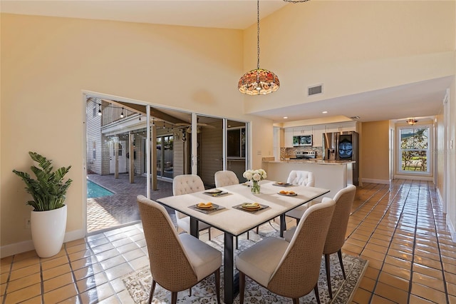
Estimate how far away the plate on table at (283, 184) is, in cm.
293.8
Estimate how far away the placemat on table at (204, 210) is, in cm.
180.5
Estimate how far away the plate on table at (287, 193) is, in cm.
234.0
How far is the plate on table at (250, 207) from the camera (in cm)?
180.2
